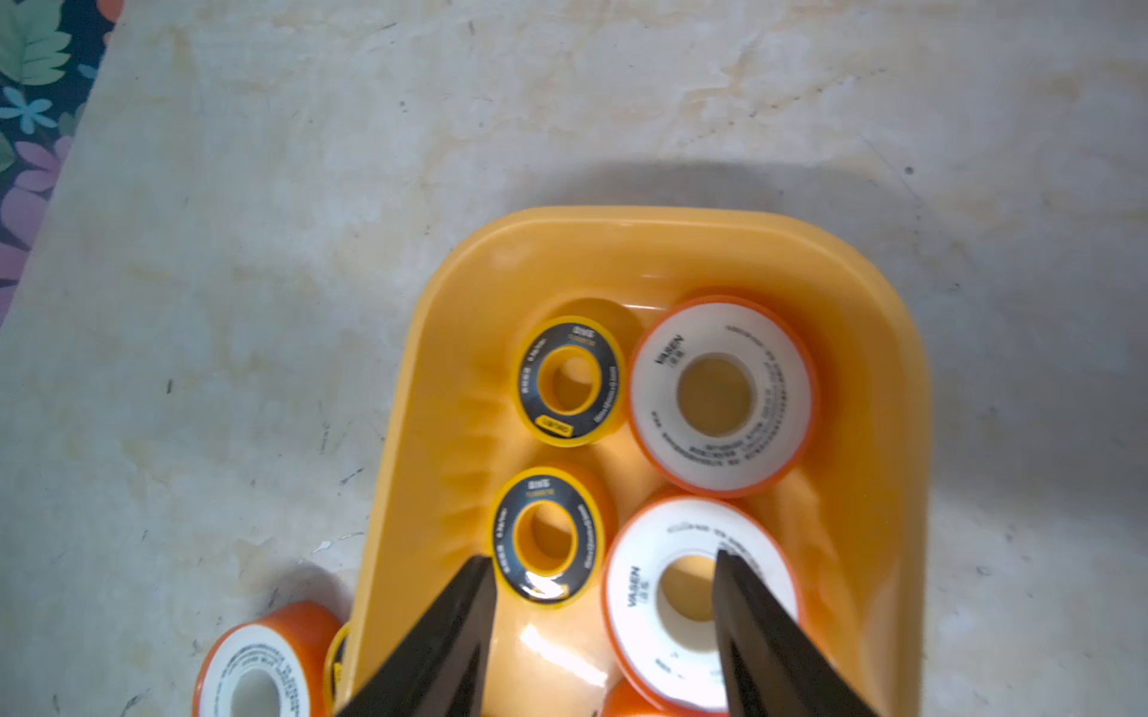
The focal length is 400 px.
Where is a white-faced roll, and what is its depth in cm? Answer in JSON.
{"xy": [723, 439], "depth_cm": 15.2}
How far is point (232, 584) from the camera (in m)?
0.229
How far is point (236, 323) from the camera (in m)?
0.256
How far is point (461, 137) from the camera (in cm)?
23.3
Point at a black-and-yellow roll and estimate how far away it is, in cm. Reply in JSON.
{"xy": [571, 364], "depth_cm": 18.5}
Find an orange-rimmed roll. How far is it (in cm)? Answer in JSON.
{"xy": [260, 673], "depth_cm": 19.2}
